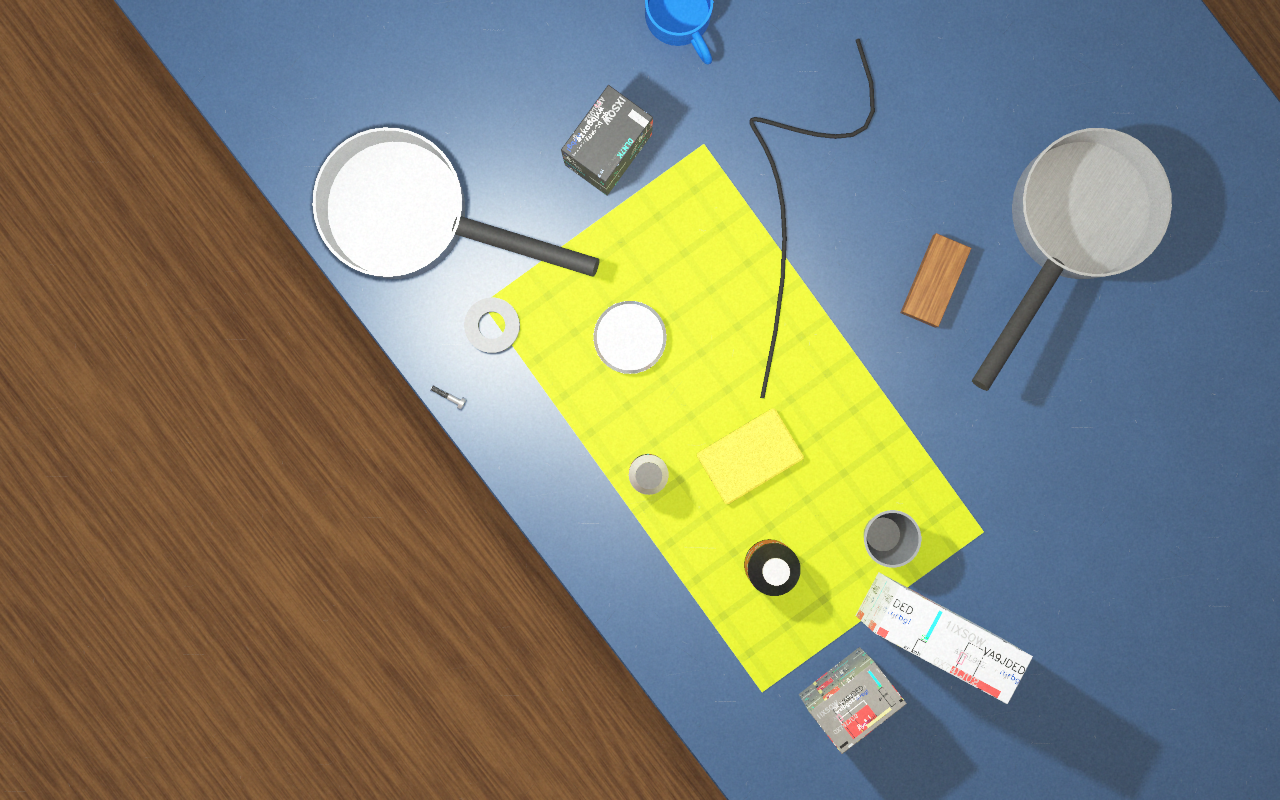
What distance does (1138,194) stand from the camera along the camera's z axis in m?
2.801

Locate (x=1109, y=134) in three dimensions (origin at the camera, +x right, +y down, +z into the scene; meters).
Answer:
(0.539, -0.305, 2.728)

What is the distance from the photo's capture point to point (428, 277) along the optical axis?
2.802 metres

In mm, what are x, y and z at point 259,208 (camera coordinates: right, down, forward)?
(-566, -285, 3533)

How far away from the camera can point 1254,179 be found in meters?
2.805

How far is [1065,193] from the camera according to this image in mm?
2800

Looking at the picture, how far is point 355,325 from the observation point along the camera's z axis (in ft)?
11.589

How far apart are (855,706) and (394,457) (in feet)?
3.658

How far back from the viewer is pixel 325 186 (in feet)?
9.052

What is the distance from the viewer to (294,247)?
353.3cm

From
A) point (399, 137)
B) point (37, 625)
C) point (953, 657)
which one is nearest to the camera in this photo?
point (953, 657)

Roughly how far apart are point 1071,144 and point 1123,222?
0.362 feet

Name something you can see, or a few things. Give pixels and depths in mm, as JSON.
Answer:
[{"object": "sponge", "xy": [749, 456], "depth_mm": 2774}, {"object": "box", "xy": [607, 140], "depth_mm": 2639}]

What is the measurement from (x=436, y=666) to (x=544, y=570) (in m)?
0.214

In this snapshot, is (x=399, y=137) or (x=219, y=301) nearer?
(x=399, y=137)

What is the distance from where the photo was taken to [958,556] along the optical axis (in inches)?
110.27

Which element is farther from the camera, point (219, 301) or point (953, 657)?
point (219, 301)

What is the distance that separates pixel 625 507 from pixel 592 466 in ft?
0.203
